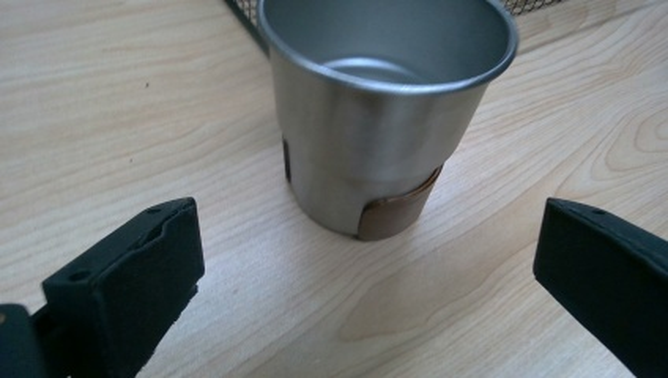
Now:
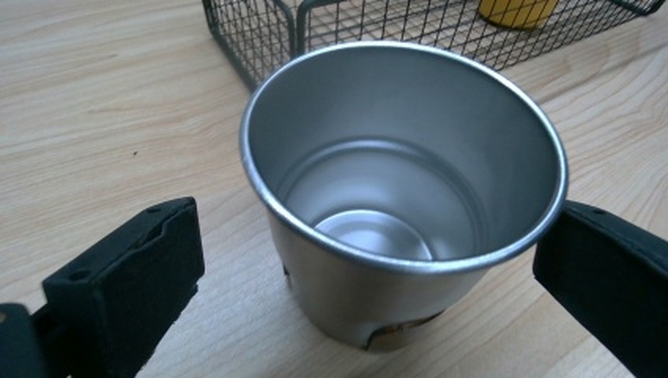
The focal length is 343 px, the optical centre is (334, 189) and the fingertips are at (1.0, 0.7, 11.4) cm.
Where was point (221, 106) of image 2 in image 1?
[225, 48]
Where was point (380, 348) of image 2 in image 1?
[370, 235]
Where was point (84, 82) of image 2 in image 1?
[95, 25]
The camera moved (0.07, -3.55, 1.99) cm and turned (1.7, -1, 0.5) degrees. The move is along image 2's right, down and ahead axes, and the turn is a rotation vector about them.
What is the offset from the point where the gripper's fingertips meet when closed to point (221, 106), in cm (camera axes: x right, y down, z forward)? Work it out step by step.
Same point in image 1: (225, 48)
Lens distortion: small
Corrected for the turn = (225, 48) rotated by (-1.7, 1, -0.5) degrees = (232, 61)
Disparity in y = 61 - 106 = -45 px
Pixels from centre = 61 - 189 = -128 px
Depth = (focal length × move down - pixels from centre × move ahead) / disparity = (343 × (-3.55) - (-128) × 1.99) / (-45) = (-1217.65 - (-254.72)) / (-45) = -962.93 / (-45) = 21.4 cm
Right of the camera = (x - centre x) × depth / focal length = (221 - 334) × 21.4 / 343 = -7.1 cm
Down from the camera = (y - centre y) × depth / focal length = (106 - 189) × 21.4 / 343 = -5.2 cm
Offset = (right, down, depth) - fingertips = (-7.1, -5.2, 21.4) - (1.0, 0.7, 11.4) = (-8.1, -5.9, 10.0) cm
Would the fingertips close on that exact spot? no
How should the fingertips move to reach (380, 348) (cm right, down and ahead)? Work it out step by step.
Same point in image 1: (370, 235)
Lens distortion: small
Corrected for the turn = (370, 235) rotated by (-1.7, 1, -0.5) degrees = (377, 245)
Disparity in y = 245 - 348 = -103 px
Pixels from centre = 245 - 189 = 56 px
Depth = (focal length × move down - pixels from centre × move ahead) / disparity = (343 × (-3.55) - 56 × 1.99) / (-103) = (-1217.65 - 111.44) / (-103) = -1329.09 / (-103) = 12.9 cm
Right of the camera = (x - centre x) × depth / focal length = (380 - 334) × 12.9 / 343 = 1.7 cm
Down from the camera = (y - centre y) × depth / focal length = (348 - 189) × 12.9 / 343 = 6.0 cm
Offset = (right, down, depth) - fingertips = (1.7, 6.0, 12.9) - (1.0, 0.7, 11.4) = (0.7, 5.3, 1.5) cm
Would the fingertips close on that exact spot? no
